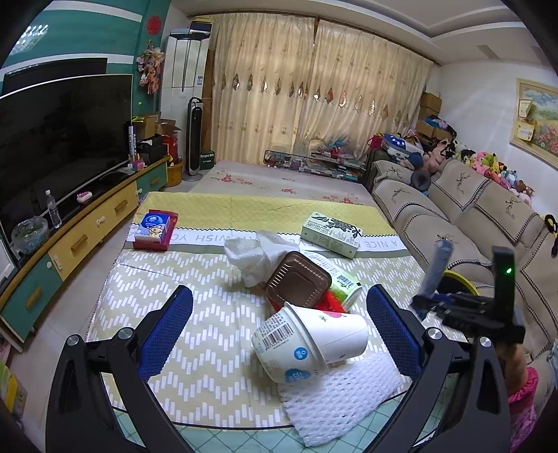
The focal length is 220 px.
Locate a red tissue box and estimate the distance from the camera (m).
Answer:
(153, 229), 0.340 m

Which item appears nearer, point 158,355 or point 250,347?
point 158,355

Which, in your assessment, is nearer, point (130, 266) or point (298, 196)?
point (130, 266)

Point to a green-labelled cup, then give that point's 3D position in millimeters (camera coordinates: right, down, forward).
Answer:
(343, 281), at (90, 69, 276)

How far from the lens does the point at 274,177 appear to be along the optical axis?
2.242m

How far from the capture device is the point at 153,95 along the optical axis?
5.994 ft

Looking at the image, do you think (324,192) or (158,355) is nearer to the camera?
(158,355)

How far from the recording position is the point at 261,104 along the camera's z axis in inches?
97.21

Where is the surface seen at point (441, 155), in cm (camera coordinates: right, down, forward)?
(186.9, -84.4, 179.8)

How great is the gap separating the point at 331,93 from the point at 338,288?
2.843 metres

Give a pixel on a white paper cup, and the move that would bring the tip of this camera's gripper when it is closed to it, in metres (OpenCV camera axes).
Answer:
[310,343], offset (0.030, 0.066, 0.040)

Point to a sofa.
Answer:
(463,222)

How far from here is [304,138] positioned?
2.761 m

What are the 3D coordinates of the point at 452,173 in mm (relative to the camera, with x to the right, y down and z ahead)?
(1771, -570, 1568)

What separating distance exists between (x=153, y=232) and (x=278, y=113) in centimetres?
272.8

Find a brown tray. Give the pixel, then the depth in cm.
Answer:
(298,281), 24.3 cm

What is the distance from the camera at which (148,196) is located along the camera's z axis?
1.431ft

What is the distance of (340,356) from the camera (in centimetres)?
19.3

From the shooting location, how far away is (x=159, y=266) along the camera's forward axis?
1.015ft

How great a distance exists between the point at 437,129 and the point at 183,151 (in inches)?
119.40

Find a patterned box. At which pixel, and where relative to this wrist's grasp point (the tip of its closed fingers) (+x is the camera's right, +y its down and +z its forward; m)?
(331,234), offset (0.107, -0.026, 0.282)

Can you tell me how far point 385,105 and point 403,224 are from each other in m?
1.867

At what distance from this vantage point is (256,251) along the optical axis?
0.284 m
